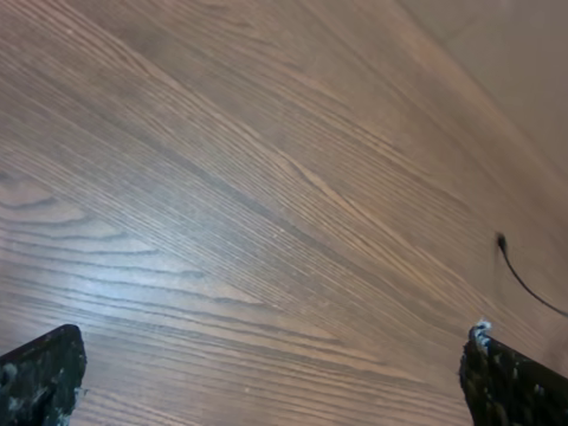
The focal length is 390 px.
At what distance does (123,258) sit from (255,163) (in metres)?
0.17

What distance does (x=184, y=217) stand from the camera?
362 millimetres

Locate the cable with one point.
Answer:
(525,288)

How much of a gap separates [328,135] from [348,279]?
7.05 inches

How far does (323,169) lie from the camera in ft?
1.53

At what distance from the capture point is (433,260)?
54.6 cm

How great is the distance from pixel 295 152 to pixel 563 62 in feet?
1.68

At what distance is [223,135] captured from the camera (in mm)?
401

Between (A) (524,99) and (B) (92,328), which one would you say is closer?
(B) (92,328)

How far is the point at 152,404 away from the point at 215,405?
5.8cm

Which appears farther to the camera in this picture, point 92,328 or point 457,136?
point 457,136

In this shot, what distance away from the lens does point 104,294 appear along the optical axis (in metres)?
0.31

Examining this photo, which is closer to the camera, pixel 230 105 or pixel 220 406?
pixel 220 406

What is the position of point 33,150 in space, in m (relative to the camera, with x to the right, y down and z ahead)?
(-0.201, -0.050, 0.304)

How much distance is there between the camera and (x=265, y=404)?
369 mm

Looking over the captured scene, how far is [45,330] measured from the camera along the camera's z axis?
28.6 centimetres

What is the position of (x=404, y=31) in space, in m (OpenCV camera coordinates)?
(0.193, -0.292, 0.618)

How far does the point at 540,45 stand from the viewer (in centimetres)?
62.0
